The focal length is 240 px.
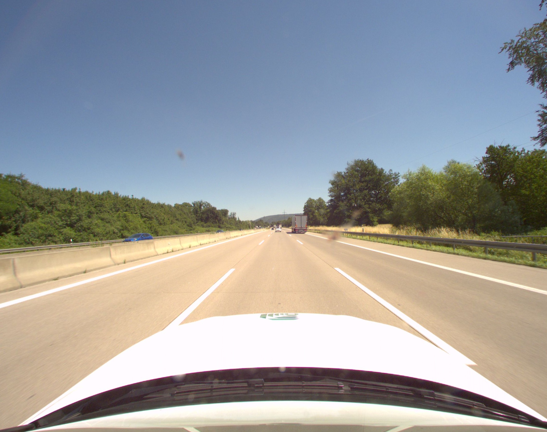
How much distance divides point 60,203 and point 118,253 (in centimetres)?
4360

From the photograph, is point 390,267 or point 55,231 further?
point 55,231

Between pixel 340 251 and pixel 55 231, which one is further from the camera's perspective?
pixel 55 231

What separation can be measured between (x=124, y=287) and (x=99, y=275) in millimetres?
2361

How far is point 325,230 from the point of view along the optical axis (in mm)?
48010

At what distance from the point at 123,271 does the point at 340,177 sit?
67128 millimetres

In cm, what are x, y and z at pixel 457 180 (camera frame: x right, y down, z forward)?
(1795, -341, 2294)

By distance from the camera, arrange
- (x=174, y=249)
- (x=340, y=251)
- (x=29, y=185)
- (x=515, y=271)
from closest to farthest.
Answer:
(x=515, y=271), (x=340, y=251), (x=174, y=249), (x=29, y=185)

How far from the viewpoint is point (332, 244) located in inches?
770

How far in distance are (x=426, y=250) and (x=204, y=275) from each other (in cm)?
1283

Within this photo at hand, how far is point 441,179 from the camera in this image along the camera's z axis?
82.4ft

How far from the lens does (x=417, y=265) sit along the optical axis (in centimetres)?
873

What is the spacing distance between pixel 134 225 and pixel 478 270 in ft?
177

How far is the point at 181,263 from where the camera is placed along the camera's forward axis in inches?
405

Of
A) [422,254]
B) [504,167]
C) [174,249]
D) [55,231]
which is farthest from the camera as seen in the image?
[504,167]

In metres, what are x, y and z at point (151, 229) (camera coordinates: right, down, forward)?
(-29.39, 3.22, 57.23)

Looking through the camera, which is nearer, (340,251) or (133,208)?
(340,251)

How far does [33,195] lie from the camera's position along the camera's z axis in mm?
44108

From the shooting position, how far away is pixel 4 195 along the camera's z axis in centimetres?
3260

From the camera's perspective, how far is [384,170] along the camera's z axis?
59.9 m

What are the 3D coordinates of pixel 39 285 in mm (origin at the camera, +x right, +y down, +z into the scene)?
(-6436, 1895, 6521)

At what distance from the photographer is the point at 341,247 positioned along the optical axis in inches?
644

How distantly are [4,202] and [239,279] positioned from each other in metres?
43.8
